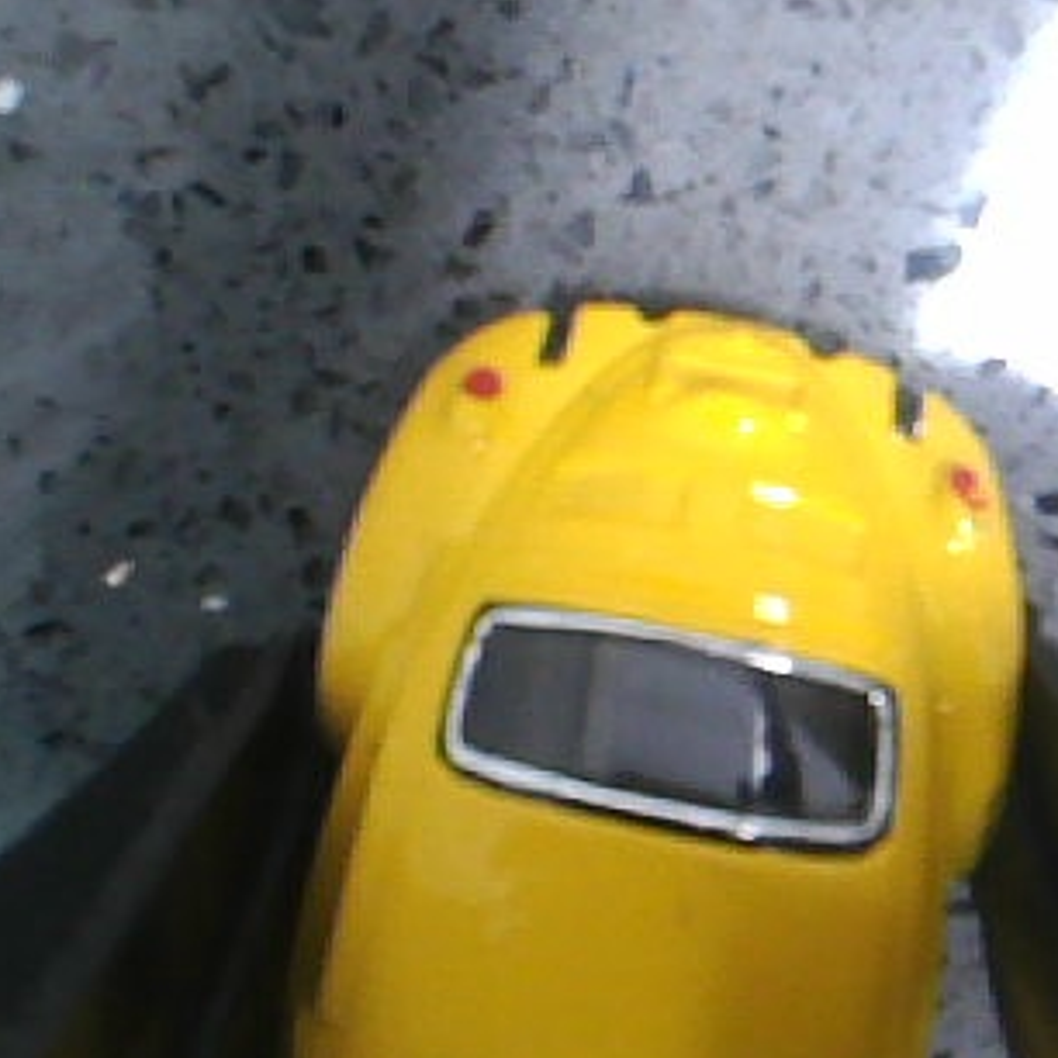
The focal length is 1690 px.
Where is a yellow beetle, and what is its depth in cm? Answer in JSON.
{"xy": [679, 637], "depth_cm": 9.7}
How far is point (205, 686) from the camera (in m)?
0.110
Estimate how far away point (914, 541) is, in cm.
10.9
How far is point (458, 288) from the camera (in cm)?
13.0
